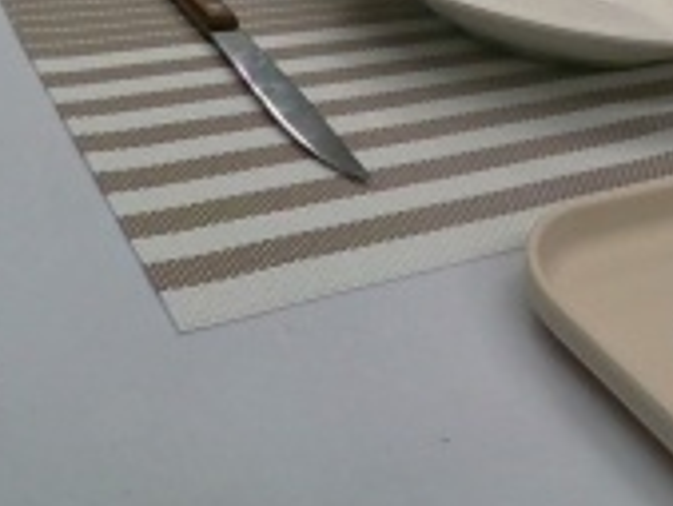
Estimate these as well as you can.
Would you say the surface at (587,97) or the surface at (324,145) is farther from the camera? Answer: the surface at (587,97)
Find the depth of the knife at (248,61). Answer: approx. 307 millimeters
I'm trying to tell which is farther from the camera, the surface at (535,133) or the surface at (189,408). Answer: the surface at (535,133)
Quick one: depth of the surface at (356,137)? Answer: approx. 279 millimeters
What's the z-distance of the surface at (213,424) from the camera? Answer: approx. 180 millimeters
Compute the depth of the surface at (296,209) in camera coordinates. Answer: approx. 243 millimeters
Kindly provide the distance between the surface at (213,424) and the surface at (587,97). Answer: approx. 208 millimeters
